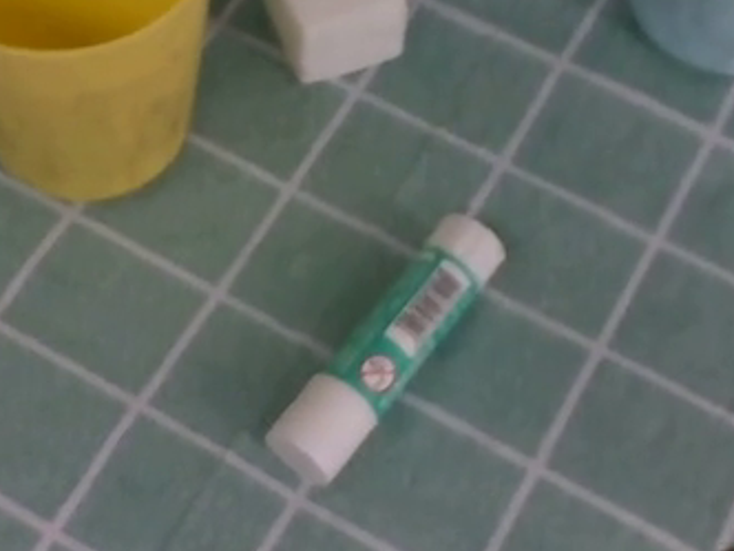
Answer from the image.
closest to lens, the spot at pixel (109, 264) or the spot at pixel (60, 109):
the spot at pixel (60, 109)
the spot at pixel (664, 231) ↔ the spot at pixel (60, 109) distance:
0.194 m
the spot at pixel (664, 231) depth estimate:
0.430 m
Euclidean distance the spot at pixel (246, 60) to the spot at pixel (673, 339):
0.163 m
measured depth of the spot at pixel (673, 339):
0.413 m
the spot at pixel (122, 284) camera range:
0.404 m
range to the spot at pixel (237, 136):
0.431 m
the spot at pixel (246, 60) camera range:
0.444 m
